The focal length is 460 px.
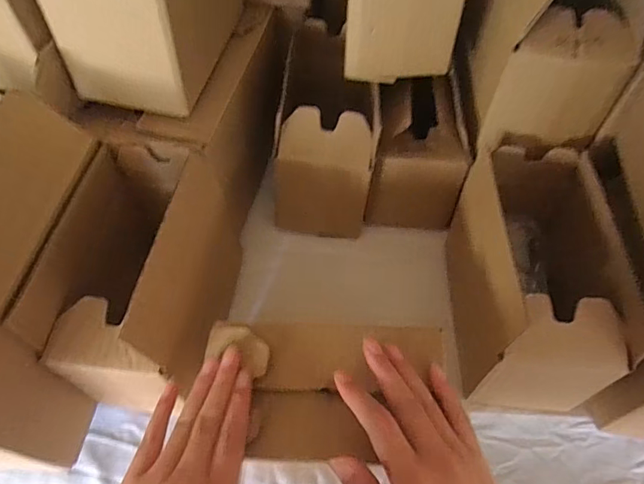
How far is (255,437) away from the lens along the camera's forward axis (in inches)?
11.83

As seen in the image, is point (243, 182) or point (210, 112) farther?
point (243, 182)

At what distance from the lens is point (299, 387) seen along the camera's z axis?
31.8 centimetres

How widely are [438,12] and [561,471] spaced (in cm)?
40.9

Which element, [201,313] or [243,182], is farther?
[243,182]

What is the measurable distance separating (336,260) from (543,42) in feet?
0.955

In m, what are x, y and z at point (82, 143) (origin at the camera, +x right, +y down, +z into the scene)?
(-0.198, -0.081, 0.379)

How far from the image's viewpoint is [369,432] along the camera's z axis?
280mm

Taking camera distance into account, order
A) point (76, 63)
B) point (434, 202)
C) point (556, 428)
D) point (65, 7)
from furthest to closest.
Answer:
1. point (434, 202)
2. point (556, 428)
3. point (76, 63)
4. point (65, 7)

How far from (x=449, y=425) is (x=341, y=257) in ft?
0.855

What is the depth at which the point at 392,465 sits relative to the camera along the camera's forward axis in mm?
269

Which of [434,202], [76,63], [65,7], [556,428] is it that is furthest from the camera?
[434,202]

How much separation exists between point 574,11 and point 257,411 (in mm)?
377

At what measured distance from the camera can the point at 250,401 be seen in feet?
1.014

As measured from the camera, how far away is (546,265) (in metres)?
0.436

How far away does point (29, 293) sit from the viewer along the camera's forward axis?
31.0 cm

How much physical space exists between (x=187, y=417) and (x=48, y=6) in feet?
1.015

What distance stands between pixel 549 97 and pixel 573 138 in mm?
50

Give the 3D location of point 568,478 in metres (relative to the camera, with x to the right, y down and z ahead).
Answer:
(0.214, 0.205, 0.399)

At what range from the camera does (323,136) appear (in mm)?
436

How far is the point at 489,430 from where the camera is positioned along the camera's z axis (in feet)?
1.367

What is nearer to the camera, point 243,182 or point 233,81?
point 233,81

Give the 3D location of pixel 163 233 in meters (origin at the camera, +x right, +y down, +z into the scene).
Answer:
(-0.117, -0.006, 0.339)
